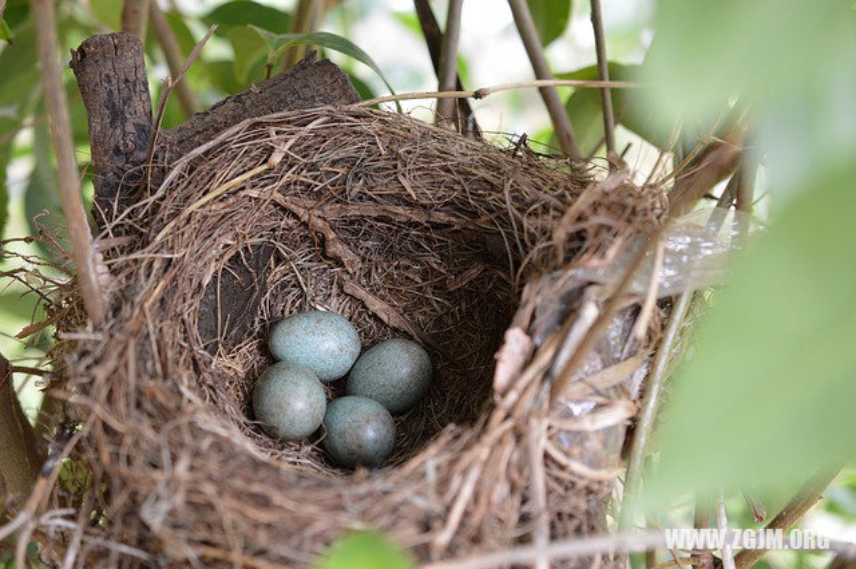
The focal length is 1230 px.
farther from camera: the speckled egg near (x=316, y=343) than the surface at (x=561, y=304)? Answer in JSON. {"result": true}
farther from camera: the plastic sheet near (x=682, y=253) than the surface at (x=522, y=168)? Answer in JSON. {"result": false}
Please report the distance between the lens and the wooden stick near (x=492, y=90). Give it in centimetres. Roughly is fine. Answer in JSON. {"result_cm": 37}
Estimate depth: the surface at (x=264, y=119). Give it in centimetres. Roughly is fine. Answer in JSON. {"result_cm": 40}
